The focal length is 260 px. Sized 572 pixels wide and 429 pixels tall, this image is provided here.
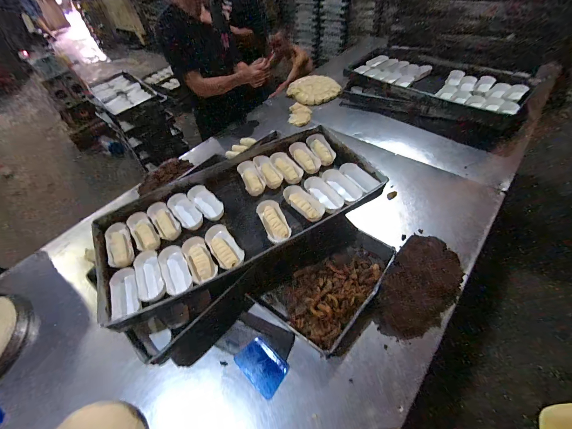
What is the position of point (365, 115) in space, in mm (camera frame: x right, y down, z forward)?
(374, -470, 1226)

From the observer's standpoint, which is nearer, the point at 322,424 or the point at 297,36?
the point at 322,424

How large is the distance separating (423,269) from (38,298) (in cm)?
112.3

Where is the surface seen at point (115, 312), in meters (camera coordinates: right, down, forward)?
(-0.399, 0.229, 0.606)

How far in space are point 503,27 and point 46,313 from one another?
192.0 cm

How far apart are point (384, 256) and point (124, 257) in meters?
0.714

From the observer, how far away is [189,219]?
2.520ft

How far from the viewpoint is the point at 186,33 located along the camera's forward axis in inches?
47.21

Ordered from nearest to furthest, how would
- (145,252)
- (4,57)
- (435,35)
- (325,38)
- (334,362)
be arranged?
(334,362)
(145,252)
(4,57)
(435,35)
(325,38)

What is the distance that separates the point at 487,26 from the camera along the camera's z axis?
1.080m

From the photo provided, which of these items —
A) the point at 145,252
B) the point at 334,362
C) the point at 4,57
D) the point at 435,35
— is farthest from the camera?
the point at 435,35

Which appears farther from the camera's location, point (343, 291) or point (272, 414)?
point (343, 291)

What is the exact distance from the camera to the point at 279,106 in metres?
1.323

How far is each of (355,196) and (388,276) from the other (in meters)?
0.238

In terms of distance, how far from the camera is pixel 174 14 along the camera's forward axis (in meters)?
1.141

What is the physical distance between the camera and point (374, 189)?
2.457 feet

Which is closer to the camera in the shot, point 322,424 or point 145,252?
point 322,424

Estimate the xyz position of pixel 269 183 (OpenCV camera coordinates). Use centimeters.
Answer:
(-5.2, -10.0, 82.5)

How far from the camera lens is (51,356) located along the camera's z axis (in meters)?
0.752

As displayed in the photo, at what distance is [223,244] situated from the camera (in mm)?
693

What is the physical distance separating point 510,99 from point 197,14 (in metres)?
1.378

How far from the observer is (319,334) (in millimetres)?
654

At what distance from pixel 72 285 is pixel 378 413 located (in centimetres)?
95.1
